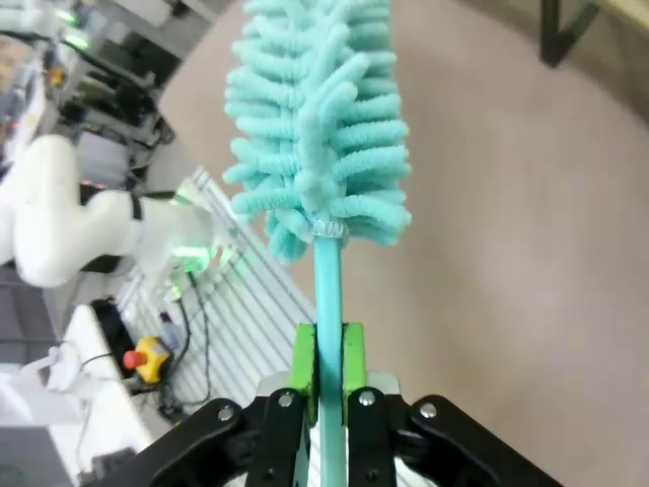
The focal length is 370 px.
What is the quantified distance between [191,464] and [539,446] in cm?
39.0

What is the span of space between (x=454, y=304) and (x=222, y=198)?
20.76 inches

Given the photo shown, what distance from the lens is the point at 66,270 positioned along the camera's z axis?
45.8 cm

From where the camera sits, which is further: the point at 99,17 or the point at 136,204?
the point at 99,17

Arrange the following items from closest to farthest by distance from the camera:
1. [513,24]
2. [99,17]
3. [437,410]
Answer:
[437,410] < [513,24] < [99,17]

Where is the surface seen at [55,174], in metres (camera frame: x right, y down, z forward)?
(-0.419, -0.120, 0.454)

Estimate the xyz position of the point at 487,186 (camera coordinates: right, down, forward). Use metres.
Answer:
(0.182, -0.072, 0.379)

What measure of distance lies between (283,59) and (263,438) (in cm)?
12.9

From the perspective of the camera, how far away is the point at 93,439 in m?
0.734

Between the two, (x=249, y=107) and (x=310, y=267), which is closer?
(x=249, y=107)

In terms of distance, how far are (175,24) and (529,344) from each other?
2859mm

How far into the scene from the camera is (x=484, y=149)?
0.383 meters

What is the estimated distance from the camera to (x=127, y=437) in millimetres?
668

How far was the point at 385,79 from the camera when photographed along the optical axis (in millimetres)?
126

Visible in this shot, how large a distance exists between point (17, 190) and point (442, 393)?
25.88 inches

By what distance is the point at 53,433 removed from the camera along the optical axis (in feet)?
2.810

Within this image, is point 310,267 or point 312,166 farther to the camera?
point 310,267

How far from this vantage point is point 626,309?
0.290m

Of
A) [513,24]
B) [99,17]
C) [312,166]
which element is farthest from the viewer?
[99,17]

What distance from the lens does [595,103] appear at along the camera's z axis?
31.9 centimetres

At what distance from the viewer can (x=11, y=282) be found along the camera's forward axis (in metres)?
2.635

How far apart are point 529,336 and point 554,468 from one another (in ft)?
0.534

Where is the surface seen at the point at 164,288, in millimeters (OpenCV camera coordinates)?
(-328, 77, 703)
